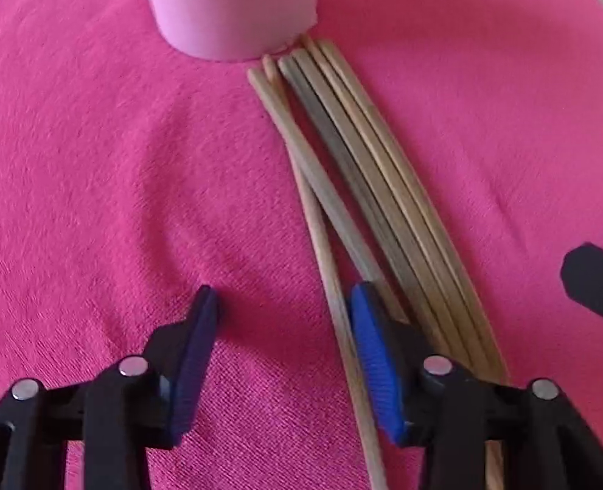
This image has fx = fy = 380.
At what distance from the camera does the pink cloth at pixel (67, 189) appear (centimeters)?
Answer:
The pink cloth at pixel (67, 189) has a depth from the camera of 13.0 cm.
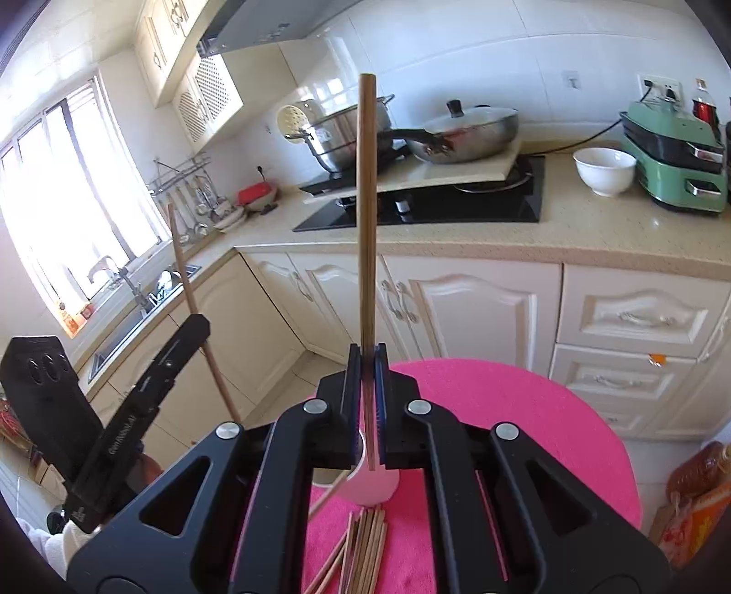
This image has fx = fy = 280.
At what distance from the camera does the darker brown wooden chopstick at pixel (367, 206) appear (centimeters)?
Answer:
The darker brown wooden chopstick at pixel (367, 206) has a depth from the camera of 9.1 cm.
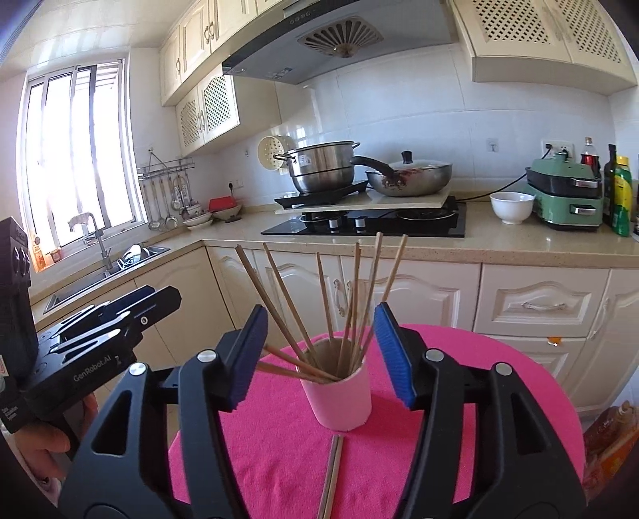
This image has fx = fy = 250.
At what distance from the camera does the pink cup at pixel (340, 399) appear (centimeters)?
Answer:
The pink cup at pixel (340, 399) has a depth from the camera of 23.1 cm.
